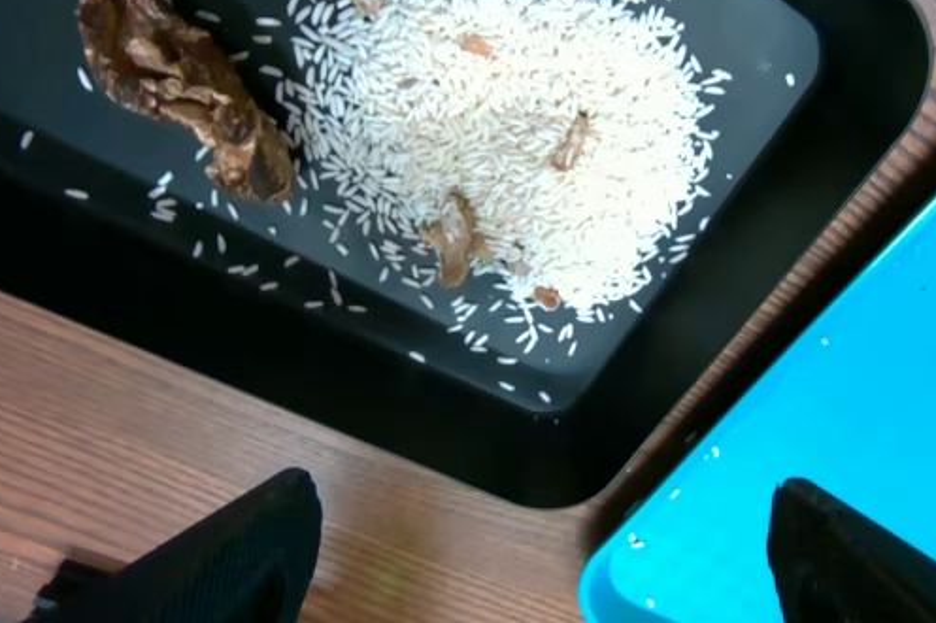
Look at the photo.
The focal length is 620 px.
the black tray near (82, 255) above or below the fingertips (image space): above
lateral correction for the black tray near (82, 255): left
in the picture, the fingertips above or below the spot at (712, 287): below
